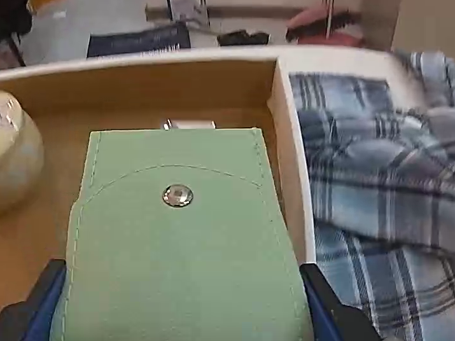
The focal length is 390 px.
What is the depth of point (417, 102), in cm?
24.9
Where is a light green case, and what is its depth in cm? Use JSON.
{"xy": [196, 288], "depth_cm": 10.4}
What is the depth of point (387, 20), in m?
1.103
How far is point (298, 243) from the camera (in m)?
0.165
